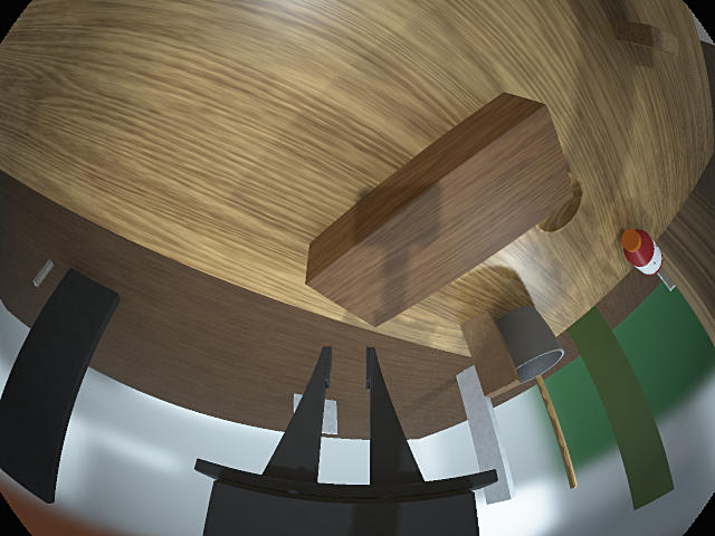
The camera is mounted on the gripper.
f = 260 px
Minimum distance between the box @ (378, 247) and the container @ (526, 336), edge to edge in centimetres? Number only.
18.0
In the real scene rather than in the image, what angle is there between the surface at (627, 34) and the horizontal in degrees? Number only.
89
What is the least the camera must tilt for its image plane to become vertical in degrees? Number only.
48
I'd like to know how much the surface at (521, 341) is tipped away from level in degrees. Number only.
85
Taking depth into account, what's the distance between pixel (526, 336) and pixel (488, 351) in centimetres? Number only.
6.1
